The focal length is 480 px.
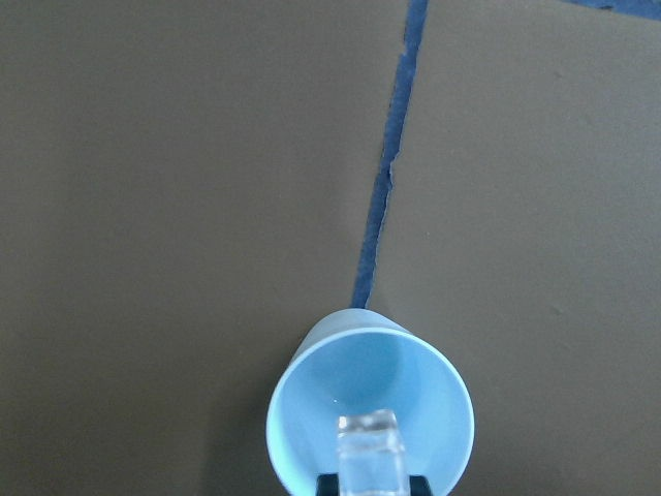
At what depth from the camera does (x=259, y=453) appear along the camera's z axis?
261mm

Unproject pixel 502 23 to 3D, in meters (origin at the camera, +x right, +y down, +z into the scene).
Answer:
(0.088, -0.115, 0.246)

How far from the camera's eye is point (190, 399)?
258mm

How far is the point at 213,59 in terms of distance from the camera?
0.244 metres

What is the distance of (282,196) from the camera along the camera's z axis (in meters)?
0.251

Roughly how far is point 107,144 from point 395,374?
0.630ft

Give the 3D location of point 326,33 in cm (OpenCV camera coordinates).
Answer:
(-0.3, -10.9, 24.5)

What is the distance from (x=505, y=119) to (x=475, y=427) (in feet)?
0.548

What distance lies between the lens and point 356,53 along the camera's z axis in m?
0.246

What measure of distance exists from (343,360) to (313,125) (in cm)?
12.5

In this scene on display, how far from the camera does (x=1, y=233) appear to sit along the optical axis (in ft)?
0.817

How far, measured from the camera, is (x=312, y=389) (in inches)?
9.86

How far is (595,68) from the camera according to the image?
0.249m

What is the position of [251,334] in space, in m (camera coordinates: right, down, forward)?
(-0.043, 0.047, 0.256)

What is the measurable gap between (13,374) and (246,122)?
0.602 ft

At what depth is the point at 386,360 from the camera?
10.01 inches

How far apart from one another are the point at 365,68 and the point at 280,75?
0.044 m

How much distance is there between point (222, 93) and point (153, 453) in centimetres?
19.6
